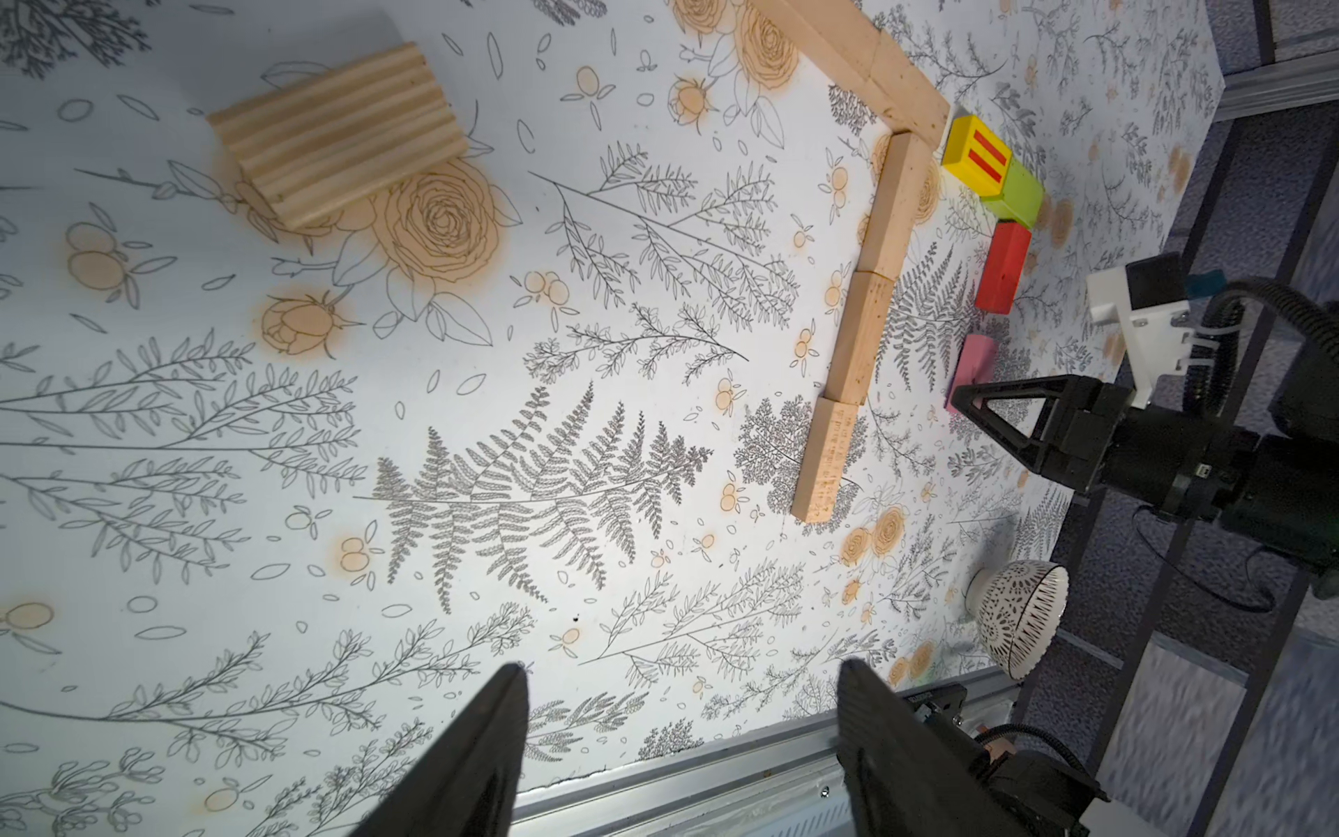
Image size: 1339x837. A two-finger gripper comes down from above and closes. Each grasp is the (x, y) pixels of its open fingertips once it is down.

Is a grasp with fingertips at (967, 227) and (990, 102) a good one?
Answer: Yes

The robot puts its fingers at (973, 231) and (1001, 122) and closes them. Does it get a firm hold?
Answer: Yes

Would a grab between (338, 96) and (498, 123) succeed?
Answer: No

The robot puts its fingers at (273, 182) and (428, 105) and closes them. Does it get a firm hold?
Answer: No

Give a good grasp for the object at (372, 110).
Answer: [[292, 41], [407, 227]]

